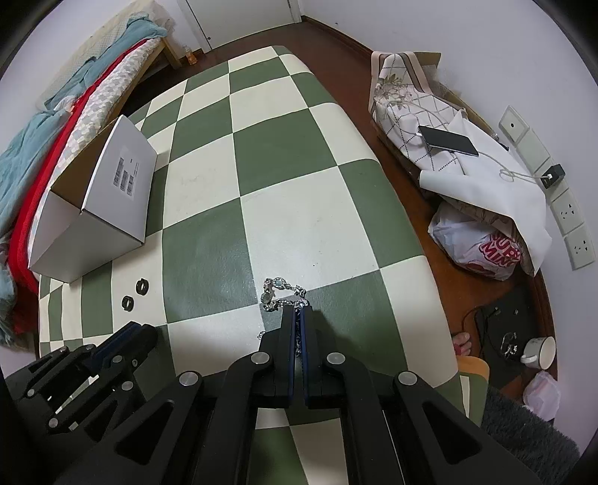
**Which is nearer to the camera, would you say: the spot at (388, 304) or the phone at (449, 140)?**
The spot at (388, 304) is closer to the camera.

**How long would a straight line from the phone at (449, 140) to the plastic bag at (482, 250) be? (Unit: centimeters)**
26.4 centimeters

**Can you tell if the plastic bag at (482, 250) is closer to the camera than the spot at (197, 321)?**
No.

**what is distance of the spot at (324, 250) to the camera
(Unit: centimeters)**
13.8 centimeters.

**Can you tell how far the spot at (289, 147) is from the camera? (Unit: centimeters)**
Somewhere near 16.8 centimeters.

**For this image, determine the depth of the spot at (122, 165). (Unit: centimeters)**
14.5 centimeters.

